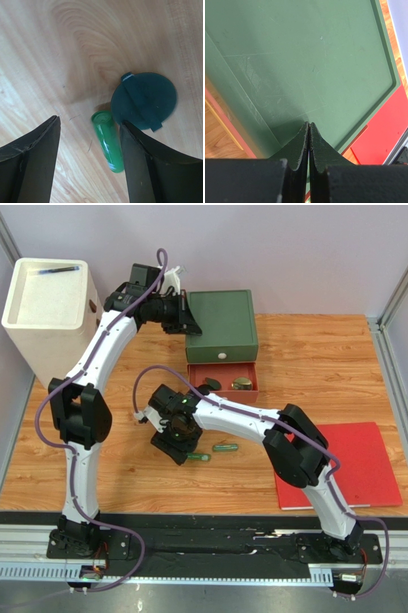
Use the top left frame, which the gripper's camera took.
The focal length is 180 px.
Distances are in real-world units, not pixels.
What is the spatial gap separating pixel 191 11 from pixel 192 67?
3.8 cm

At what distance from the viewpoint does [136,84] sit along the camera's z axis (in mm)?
139

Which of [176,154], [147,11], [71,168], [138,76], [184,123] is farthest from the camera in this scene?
[71,168]

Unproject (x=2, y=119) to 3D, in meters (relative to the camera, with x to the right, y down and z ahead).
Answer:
(-0.100, 0.018, 0.177)

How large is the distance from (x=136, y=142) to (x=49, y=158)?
5.4 cm

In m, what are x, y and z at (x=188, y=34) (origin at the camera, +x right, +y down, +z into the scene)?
(0.057, -0.044, 0.123)

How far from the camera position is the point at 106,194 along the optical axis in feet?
0.78

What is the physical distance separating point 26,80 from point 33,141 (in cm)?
7.7

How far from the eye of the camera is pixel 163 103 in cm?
14.4

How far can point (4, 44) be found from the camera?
0.13 metres

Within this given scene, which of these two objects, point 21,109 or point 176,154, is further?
point 21,109

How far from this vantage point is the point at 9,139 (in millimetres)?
193

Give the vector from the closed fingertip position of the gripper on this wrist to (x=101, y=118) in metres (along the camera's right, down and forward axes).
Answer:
(0.010, -0.003, 0.004)

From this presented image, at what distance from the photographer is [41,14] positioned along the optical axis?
0.12 meters

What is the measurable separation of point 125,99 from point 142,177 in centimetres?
7.2

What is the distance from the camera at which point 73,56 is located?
136mm

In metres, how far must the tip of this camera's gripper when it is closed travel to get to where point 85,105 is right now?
0.02

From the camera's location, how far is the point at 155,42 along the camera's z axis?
0.416 ft

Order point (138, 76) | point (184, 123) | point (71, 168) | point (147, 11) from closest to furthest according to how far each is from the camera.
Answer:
point (147, 11)
point (138, 76)
point (184, 123)
point (71, 168)

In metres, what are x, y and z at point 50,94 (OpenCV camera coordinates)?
(-0.045, -0.006, 0.157)

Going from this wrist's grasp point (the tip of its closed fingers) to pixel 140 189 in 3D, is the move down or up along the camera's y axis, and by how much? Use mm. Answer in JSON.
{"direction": "down", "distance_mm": 25}

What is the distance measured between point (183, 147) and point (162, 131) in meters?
0.03

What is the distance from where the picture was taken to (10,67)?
144 mm

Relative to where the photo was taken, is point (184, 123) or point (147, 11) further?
point (184, 123)

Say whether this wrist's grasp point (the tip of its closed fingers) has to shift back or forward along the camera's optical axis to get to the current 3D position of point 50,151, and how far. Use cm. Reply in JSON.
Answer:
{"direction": "back", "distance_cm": 3.8}

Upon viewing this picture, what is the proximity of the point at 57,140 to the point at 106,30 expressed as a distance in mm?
86

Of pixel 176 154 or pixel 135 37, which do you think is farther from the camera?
pixel 135 37
